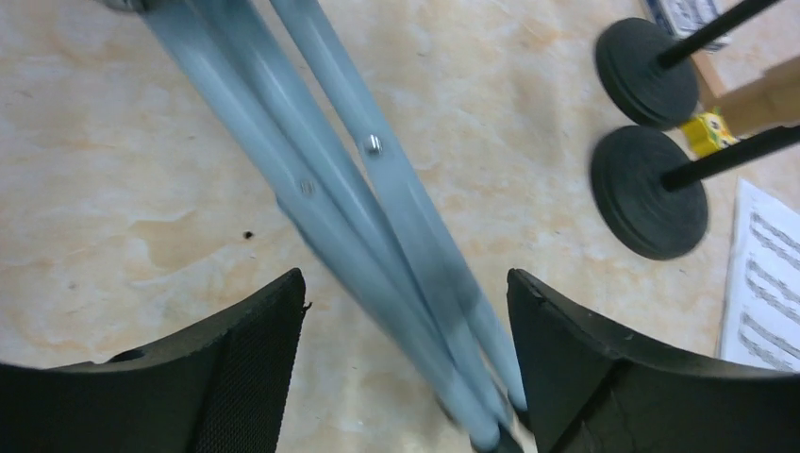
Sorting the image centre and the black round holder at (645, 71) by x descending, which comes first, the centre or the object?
The object
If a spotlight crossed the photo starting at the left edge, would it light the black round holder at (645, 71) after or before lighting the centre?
After
